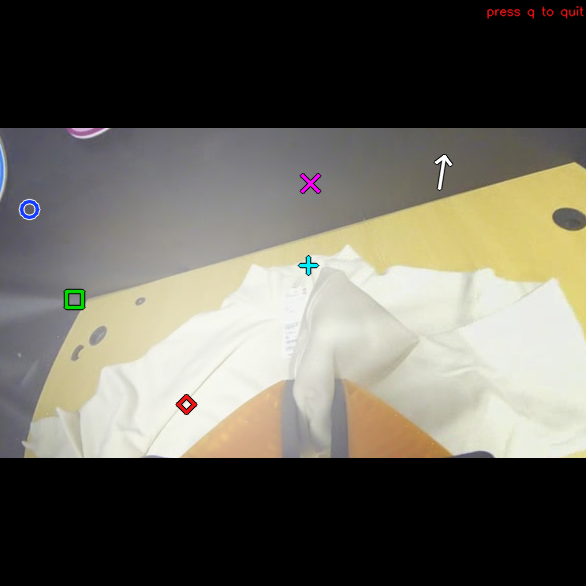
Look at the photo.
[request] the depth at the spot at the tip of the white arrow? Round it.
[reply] 37 centimeters.
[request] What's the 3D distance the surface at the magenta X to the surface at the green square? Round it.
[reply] 61 centimeters.
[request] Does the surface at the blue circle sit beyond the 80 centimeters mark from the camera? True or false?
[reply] False.
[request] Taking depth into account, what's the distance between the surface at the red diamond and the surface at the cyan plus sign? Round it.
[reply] 28 centimeters.
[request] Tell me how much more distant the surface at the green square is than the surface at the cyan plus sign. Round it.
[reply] 16 centimeters.
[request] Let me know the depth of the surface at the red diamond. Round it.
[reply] 38 centimeters.
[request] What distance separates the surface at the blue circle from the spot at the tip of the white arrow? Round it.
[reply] 63 centimeters.
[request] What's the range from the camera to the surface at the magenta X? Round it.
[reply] 40 centimeters.
